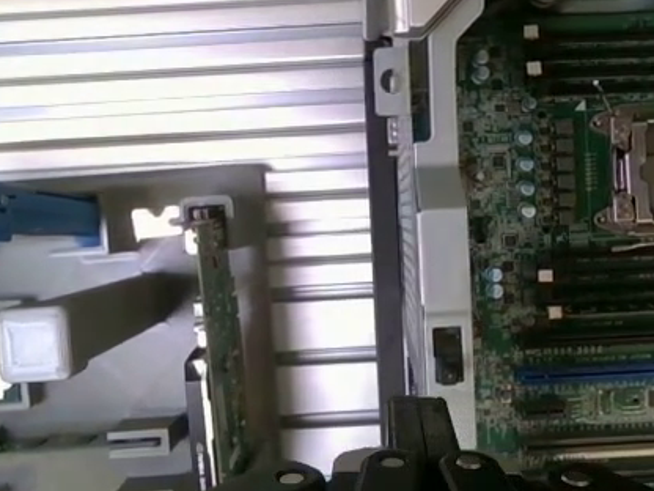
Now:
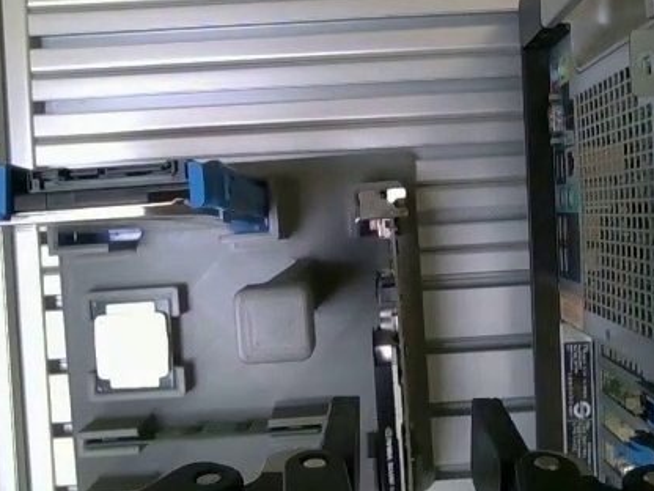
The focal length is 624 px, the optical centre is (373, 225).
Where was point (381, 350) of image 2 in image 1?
[195, 364]
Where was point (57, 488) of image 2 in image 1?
out of view
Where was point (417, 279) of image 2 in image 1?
[264, 291]
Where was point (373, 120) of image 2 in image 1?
[222, 132]
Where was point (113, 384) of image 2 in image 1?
out of view
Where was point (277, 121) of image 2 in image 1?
[127, 134]
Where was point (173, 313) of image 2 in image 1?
hidden
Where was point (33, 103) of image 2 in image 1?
out of view
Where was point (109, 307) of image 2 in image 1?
out of view
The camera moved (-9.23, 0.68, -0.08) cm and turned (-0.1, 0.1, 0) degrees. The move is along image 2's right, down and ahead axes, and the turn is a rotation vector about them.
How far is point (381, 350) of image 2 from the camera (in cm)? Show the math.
Same point in image 1: (195, 364)
Lens distortion: small
Without the rotation = (195, 364) rotated by (0.1, -0.1, 0) degrees = (194, 363)
Shift in x = 194 - 381 = -187 px
Pixels from centre = 194 - 373 = -179 px
Depth = (focal length * move right - pixels from centre * move ahead) / shift = (624 * (-9.23) - (-179) * (-0.08)) / (-187) = (-5759.52 - 14.32) / (-187) = -5773.84 / (-187) = 30.9 cm
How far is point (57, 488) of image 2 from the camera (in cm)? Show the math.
Same point in image 1: out of view, so can't triangulate
Estimated depth ~ 38.2 cm
